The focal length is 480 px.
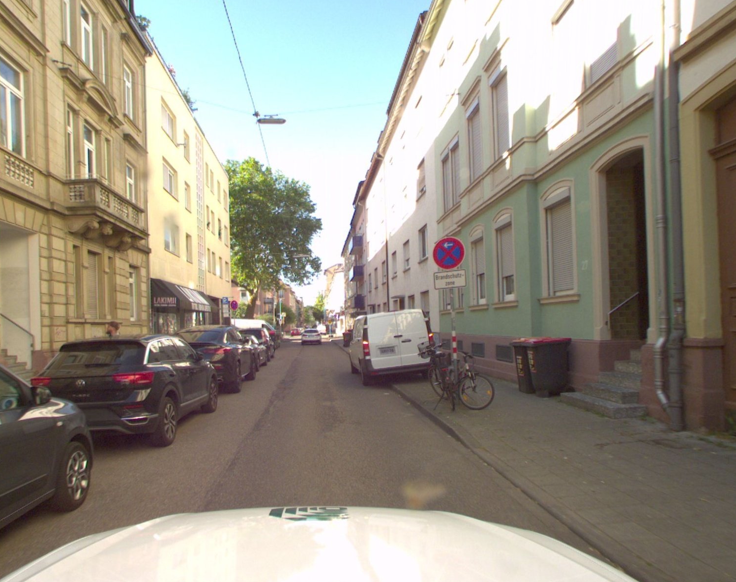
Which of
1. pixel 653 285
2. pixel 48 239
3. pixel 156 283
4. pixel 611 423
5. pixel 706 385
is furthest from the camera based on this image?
pixel 156 283

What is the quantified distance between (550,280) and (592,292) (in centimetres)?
172

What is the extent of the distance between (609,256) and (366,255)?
34.0 meters

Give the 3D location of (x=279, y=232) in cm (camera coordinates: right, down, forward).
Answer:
(-995, -622, 5183)

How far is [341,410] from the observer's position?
28.5 ft

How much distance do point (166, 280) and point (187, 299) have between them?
162 cm

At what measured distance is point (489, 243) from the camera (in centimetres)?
1299

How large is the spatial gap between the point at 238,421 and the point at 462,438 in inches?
139

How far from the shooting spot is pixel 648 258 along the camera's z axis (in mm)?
7419

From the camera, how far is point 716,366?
6410 mm

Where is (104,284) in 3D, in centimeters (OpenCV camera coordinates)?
(-837, -22, 1412)

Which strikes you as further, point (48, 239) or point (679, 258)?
point (48, 239)

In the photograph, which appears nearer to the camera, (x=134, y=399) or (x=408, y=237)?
(x=134, y=399)

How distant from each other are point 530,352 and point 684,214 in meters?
3.43

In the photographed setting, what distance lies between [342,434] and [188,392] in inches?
99.4

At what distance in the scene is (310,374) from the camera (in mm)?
15322

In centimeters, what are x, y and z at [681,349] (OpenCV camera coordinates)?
(392, 77, 670)

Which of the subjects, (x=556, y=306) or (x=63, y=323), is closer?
(x=556, y=306)

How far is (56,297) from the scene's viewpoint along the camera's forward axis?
37.0ft

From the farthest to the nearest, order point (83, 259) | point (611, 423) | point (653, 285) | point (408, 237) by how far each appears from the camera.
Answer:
1. point (408, 237)
2. point (83, 259)
3. point (653, 285)
4. point (611, 423)

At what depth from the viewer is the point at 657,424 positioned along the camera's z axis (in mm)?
6738

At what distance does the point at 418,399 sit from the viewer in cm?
952

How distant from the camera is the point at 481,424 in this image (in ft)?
22.9
